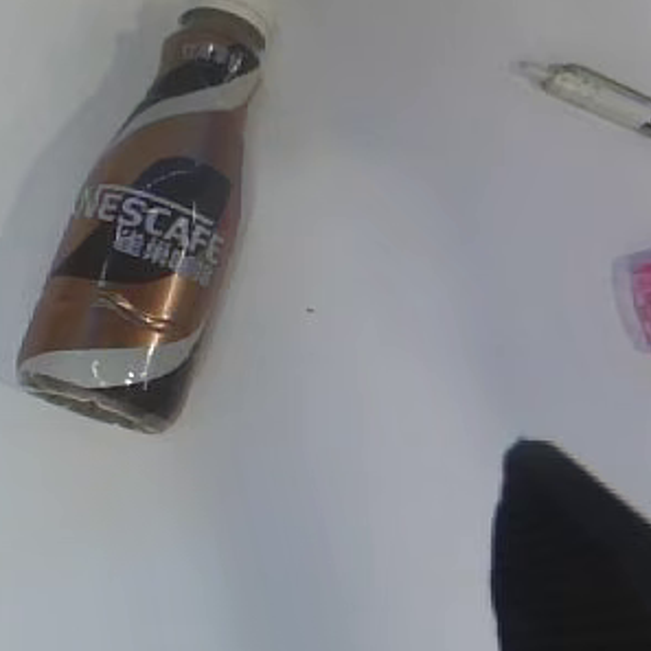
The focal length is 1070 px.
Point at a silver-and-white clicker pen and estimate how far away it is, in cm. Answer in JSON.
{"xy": [579, 86], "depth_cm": 43.6}
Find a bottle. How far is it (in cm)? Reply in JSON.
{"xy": [128, 305], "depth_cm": 34.2}
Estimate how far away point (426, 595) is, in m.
0.40
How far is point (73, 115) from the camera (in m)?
0.41
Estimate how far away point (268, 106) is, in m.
0.42
